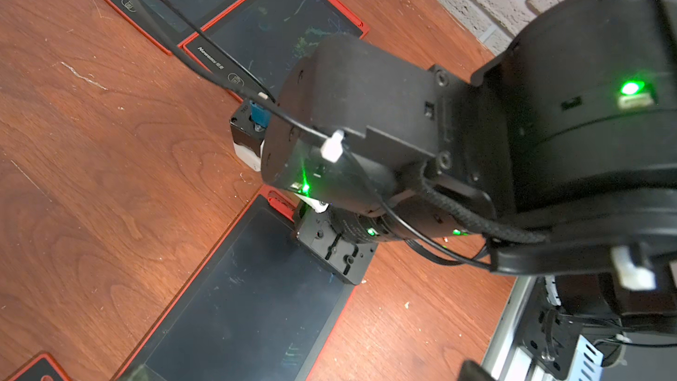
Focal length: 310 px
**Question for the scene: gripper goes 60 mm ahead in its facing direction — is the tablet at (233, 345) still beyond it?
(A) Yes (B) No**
A

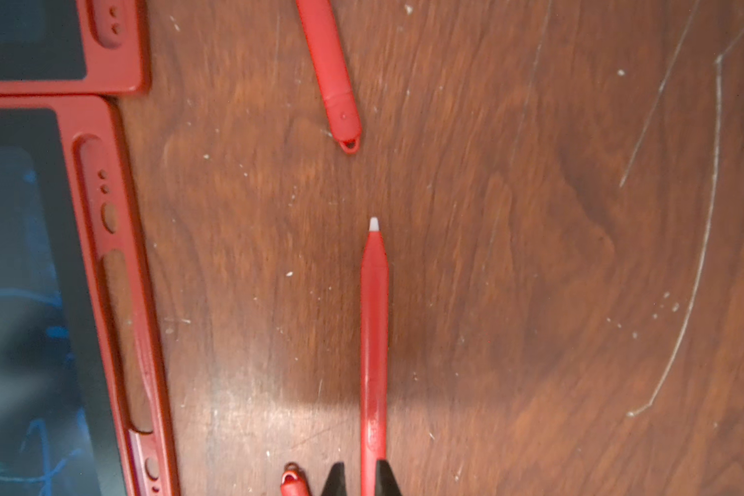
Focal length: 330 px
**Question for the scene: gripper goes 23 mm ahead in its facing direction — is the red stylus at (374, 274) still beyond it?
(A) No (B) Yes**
B

